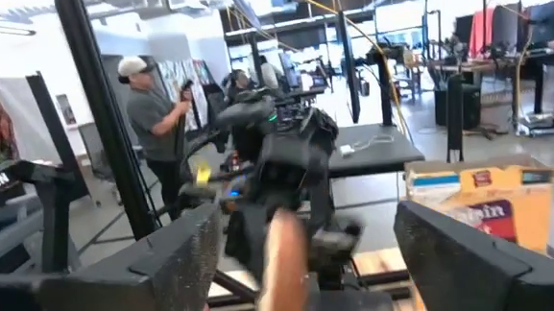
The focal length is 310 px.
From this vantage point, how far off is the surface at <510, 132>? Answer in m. 3.90
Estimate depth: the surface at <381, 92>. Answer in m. 1.38
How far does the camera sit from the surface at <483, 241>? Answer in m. 0.07
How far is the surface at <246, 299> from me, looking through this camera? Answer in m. 0.68
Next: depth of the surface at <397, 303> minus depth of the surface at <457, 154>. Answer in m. -2.45
